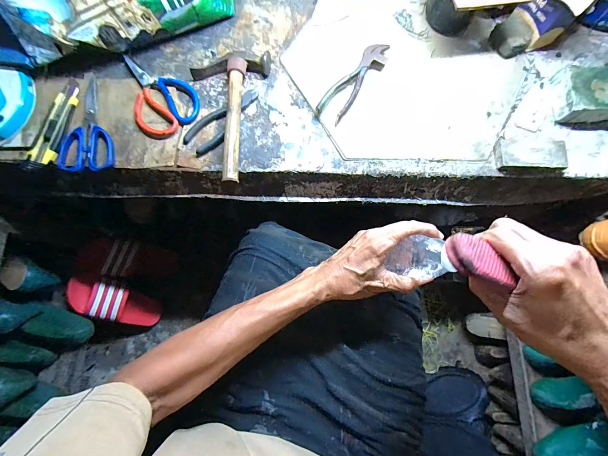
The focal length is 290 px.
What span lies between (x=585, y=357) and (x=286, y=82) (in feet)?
1.756

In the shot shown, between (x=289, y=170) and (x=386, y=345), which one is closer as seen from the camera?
(x=386, y=345)

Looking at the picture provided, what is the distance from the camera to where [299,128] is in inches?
19.64

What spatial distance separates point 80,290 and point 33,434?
68.2 cm

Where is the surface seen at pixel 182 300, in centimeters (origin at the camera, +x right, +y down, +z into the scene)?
(-42.4, 25.2, 99.5)

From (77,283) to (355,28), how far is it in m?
0.914

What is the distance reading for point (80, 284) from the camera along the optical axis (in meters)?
0.777

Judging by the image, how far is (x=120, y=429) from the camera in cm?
24.2

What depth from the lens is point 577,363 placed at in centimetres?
22.3

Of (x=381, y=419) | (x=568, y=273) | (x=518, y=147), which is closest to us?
(x=568, y=273)

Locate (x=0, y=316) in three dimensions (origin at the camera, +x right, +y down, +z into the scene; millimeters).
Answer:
(-678, 197, 639)

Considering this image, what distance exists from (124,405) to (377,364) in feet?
1.020

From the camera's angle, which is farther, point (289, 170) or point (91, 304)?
point (91, 304)

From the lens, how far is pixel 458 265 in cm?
24.1

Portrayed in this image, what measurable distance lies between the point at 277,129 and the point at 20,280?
2.232 ft

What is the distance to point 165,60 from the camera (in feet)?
1.716

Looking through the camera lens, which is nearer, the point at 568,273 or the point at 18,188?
the point at 568,273

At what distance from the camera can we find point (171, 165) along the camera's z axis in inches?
18.53

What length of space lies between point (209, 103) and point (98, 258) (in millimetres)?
559

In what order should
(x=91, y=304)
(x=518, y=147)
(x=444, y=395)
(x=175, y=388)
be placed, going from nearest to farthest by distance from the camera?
1. (x=175, y=388)
2. (x=518, y=147)
3. (x=91, y=304)
4. (x=444, y=395)

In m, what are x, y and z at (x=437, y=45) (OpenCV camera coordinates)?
(0.255, -0.350, 0.546)

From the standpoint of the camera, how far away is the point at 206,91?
51.0 cm

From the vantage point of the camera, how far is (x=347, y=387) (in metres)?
0.413
